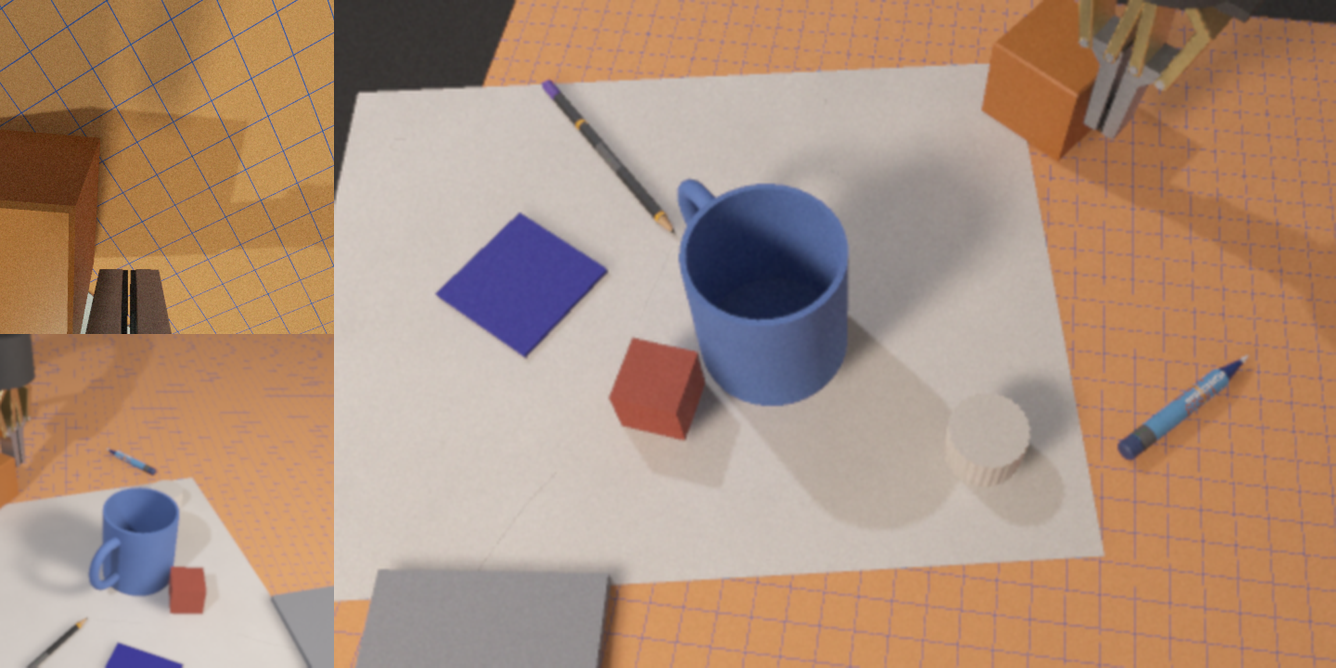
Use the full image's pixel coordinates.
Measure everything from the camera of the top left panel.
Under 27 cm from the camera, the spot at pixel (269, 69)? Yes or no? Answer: Yes.
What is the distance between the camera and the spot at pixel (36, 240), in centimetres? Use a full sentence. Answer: The range from the camera to the spot at pixel (36, 240) is 7.1 cm.
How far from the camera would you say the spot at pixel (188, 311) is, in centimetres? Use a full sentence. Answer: The spot at pixel (188, 311) is at a depth of 15.8 cm.
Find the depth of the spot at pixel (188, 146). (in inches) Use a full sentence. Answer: Measured from the camera, the spot at pixel (188, 146) is 5.0 in away.
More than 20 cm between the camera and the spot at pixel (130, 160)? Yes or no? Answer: No.
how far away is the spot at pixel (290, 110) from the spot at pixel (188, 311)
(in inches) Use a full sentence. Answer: A straight line from the spot at pixel (188, 311) to the spot at pixel (290, 110) would be 4.0 in long.
